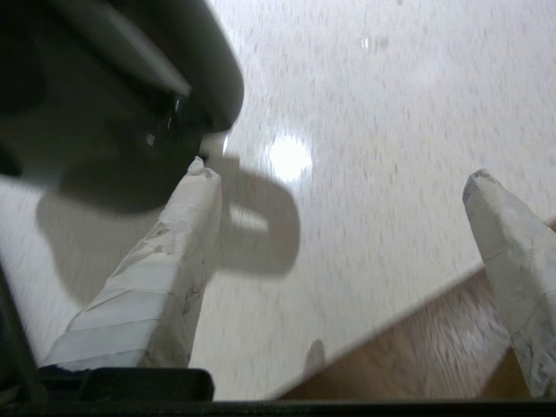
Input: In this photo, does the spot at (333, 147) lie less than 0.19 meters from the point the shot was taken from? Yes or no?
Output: no
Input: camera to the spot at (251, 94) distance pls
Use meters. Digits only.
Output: 0.309
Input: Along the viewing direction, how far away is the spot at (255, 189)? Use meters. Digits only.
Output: 0.291
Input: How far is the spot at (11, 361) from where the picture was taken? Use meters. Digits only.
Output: 0.280
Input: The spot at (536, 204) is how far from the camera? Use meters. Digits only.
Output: 0.265
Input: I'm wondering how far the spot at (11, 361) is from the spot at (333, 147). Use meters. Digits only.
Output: 0.280
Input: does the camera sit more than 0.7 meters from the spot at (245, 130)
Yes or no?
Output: no
